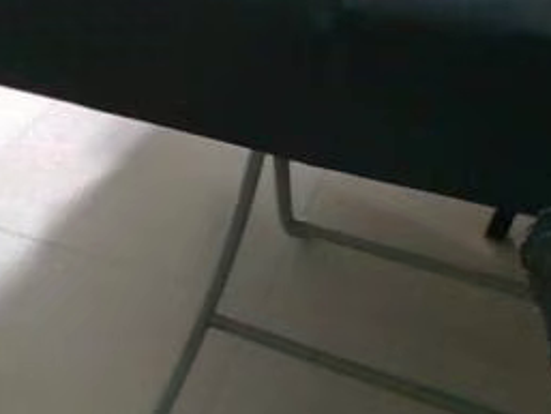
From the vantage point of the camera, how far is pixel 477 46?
0.33 meters

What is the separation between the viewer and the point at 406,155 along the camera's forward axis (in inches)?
13.90

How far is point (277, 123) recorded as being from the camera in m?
0.36

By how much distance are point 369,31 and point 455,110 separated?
44mm

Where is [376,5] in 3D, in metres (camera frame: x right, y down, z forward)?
(0.038, -0.077, 0.334)

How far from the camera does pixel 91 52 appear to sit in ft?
1.26

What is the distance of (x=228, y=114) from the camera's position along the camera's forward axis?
0.37 metres

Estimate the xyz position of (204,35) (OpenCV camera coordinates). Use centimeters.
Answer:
(-3.0, -7.2, 36.1)

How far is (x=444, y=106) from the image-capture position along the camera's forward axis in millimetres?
340

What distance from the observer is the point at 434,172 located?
352 mm

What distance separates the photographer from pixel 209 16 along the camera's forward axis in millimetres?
357

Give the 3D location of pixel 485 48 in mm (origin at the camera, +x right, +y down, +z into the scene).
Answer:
(76, -59, 327)

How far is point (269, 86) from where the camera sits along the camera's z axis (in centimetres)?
36.0
